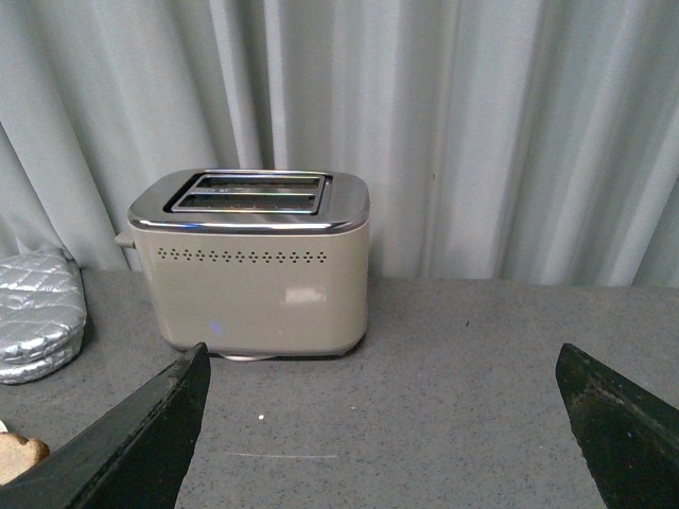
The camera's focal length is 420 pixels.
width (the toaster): 0.237 m
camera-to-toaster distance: 0.416 m
